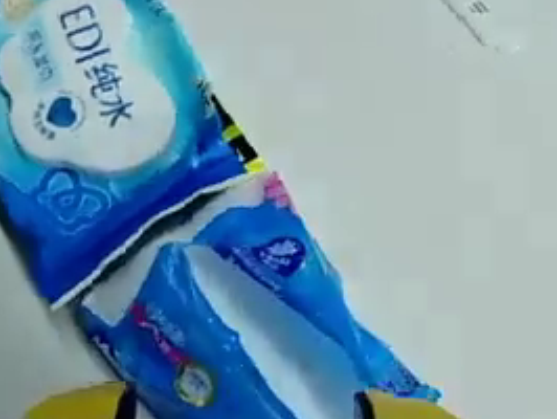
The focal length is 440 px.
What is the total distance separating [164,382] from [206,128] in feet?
0.346

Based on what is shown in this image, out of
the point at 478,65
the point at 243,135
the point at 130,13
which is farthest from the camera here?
the point at 478,65

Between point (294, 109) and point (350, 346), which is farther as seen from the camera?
point (294, 109)

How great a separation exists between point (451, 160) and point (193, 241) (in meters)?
0.182

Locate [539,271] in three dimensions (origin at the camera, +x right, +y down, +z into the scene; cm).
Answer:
(17.4, 4.3, 25.8)

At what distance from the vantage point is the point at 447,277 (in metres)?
0.237

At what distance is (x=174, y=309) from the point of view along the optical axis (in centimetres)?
14.7

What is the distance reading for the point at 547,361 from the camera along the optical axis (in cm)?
23.8

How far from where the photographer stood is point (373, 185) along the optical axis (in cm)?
24.3

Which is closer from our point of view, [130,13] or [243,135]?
[130,13]

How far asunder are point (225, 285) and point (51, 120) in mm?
106

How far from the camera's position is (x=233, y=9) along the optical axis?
10.20 inches

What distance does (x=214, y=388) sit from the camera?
5.55 inches

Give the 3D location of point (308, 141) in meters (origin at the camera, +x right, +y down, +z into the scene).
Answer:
(0.017, -0.037, 0.241)

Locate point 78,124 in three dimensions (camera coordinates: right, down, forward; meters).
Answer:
(-0.086, -0.036, 0.176)

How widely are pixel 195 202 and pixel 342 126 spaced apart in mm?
112

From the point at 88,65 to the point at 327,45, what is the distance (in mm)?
151

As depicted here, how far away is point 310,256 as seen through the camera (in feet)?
0.527

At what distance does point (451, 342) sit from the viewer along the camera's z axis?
225 millimetres

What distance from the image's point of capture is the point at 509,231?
0.261 metres

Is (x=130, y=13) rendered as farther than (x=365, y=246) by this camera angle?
No

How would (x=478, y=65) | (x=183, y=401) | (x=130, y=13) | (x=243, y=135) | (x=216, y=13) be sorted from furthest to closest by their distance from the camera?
(x=478, y=65)
(x=216, y=13)
(x=243, y=135)
(x=130, y=13)
(x=183, y=401)

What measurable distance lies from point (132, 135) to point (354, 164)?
0.402 ft
